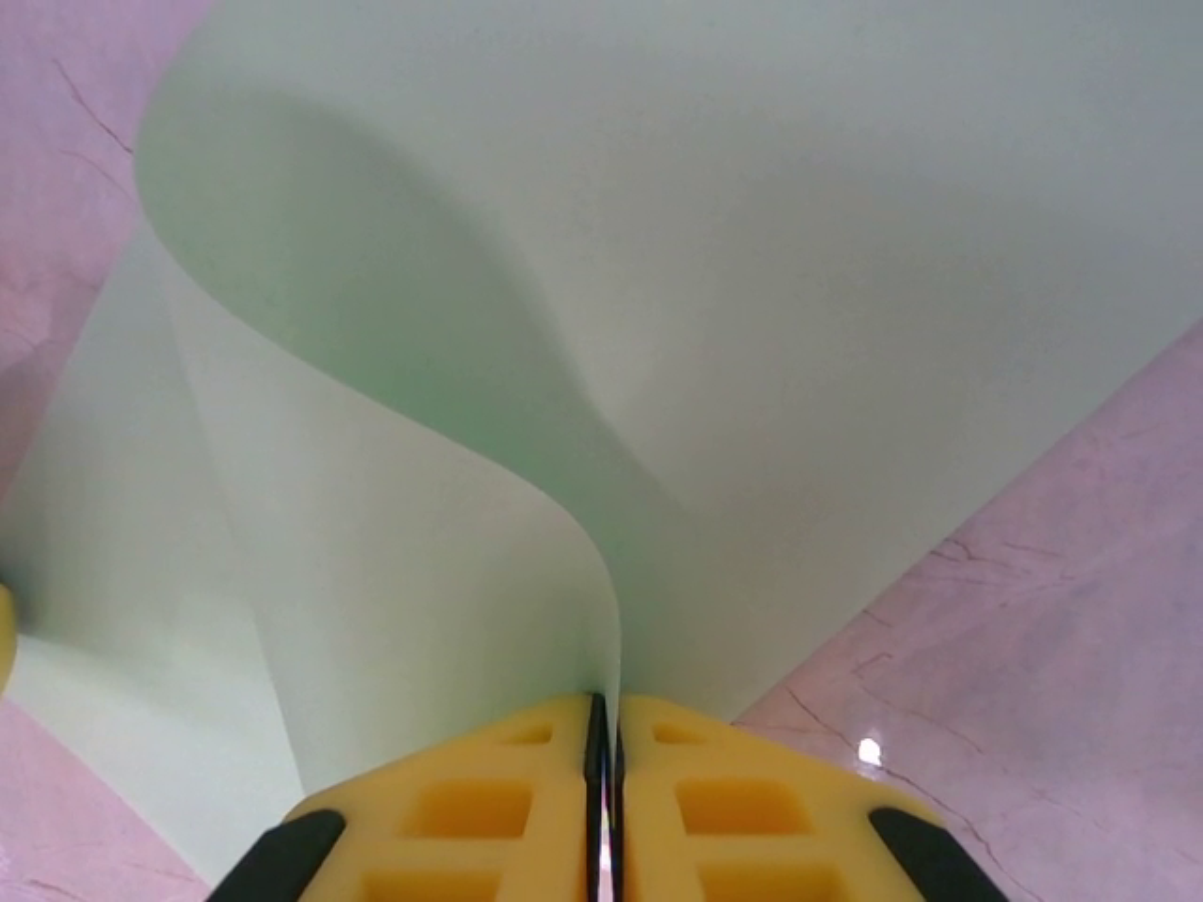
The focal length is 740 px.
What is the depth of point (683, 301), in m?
0.080
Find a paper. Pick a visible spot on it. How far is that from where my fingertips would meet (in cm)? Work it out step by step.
Where the fingertips would meet: at (604, 732), depth ≈ 9.3 cm
Paper: at (645, 320), depth ≈ 8.2 cm
Forward = object depth - fingertip depth = 8.2 - 9.3 = -1.1 cm
Right of the fingertips ≈ 0.4 cm
Down from the fingertips ≈ -5.0 cm
Distance = sqrt(forward^2 + right^2 + down^2) = sqrt((-1.1)^2 + 0.4^2 + (-5.0)^2) = 5.1 cm
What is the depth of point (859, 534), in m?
0.083
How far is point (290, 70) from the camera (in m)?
0.083
